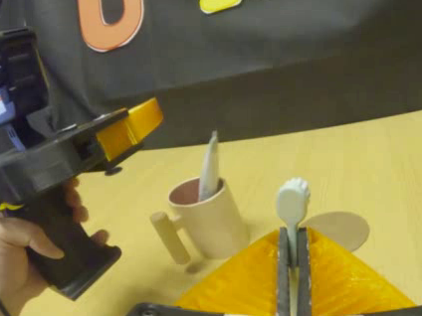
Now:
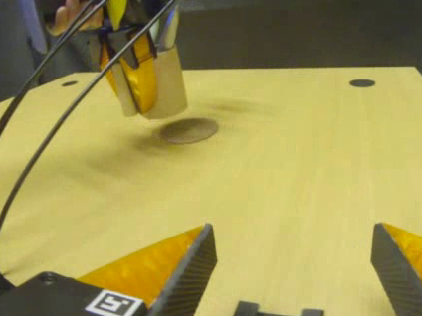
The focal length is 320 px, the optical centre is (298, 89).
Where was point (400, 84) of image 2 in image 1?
out of view
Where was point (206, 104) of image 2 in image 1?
[324, 192]
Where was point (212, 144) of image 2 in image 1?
[390, 246]
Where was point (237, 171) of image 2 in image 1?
out of view
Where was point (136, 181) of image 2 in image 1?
out of view
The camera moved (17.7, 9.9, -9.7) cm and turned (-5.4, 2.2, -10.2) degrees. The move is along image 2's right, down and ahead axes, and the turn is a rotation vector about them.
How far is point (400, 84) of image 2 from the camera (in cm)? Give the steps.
Match in image 1: out of view, so can't triangulate
Depth ≈ 63.1 cm
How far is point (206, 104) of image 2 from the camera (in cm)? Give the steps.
Match in image 1: (324, 192)
Lens distortion: too large to triangulate
Depth ≈ 58.2 cm
